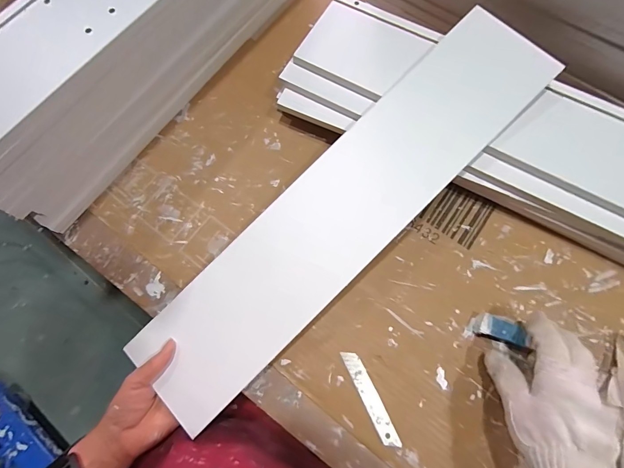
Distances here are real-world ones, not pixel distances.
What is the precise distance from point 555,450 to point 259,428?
284 mm

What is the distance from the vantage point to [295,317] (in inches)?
13.97

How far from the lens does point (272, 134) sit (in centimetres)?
44.8

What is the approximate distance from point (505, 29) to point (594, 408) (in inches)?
14.94

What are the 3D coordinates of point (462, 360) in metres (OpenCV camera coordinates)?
(0.160, 0.136, 0.387)

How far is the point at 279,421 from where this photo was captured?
0.363 metres

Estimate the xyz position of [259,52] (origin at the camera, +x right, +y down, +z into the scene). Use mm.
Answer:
(-81, -270, 480)

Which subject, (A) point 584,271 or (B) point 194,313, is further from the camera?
(A) point 584,271

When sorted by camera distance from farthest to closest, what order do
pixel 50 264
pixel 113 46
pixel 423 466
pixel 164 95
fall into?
pixel 50 264, pixel 164 95, pixel 423 466, pixel 113 46

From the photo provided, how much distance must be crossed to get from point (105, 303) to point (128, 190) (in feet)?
3.020

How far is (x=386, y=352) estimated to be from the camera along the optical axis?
0.385 meters

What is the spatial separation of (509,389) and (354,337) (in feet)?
0.483

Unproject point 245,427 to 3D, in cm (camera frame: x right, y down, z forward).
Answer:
(-7.8, 22.0, 38.7)

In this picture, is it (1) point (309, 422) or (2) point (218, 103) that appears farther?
(2) point (218, 103)

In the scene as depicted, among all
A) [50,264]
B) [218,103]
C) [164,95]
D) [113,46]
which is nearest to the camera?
[113,46]

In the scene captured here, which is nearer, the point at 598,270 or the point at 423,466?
the point at 423,466

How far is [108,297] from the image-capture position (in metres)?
1.140

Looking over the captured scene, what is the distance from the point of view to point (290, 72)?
41.8 cm

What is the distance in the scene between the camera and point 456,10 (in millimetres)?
446

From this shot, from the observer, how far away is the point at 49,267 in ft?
3.722

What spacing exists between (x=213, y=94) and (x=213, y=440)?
0.430 meters

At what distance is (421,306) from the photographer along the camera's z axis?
0.401m

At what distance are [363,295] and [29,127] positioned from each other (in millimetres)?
381
